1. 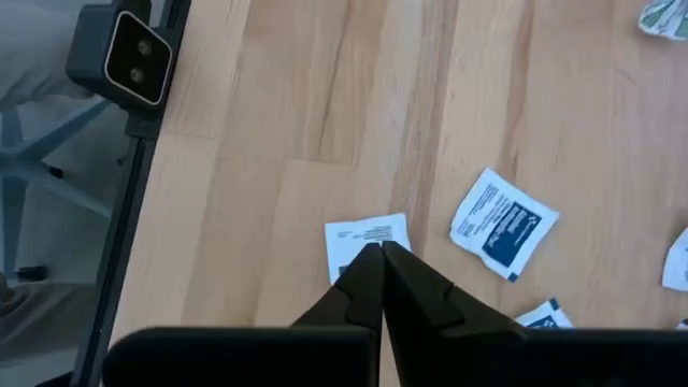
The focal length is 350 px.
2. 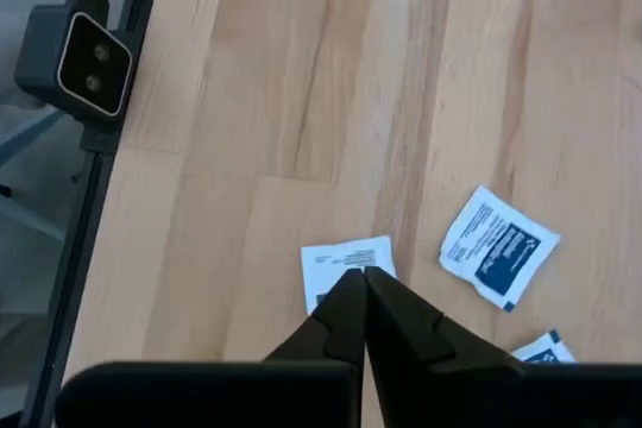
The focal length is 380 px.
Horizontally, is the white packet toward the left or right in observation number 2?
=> right
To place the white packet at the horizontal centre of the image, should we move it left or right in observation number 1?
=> left
